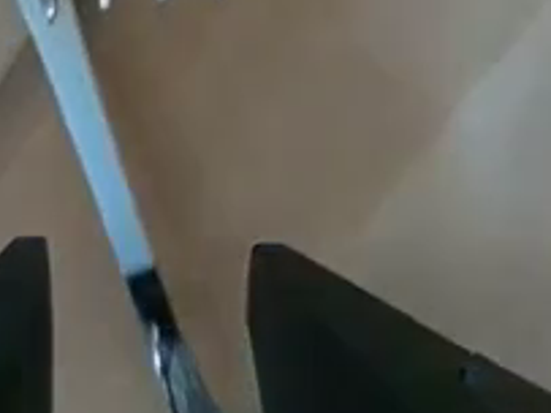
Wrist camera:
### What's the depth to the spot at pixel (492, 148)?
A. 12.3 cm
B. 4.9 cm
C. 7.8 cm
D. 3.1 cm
A. 12.3 cm

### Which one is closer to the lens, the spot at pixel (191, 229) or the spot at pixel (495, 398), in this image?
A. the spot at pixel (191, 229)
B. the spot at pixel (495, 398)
B. the spot at pixel (495, 398)

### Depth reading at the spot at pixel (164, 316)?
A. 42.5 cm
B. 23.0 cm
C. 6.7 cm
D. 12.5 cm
D. 12.5 cm

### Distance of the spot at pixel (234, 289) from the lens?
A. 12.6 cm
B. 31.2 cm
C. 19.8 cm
A. 12.6 cm

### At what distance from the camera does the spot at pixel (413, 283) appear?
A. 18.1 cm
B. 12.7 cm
B. 12.7 cm

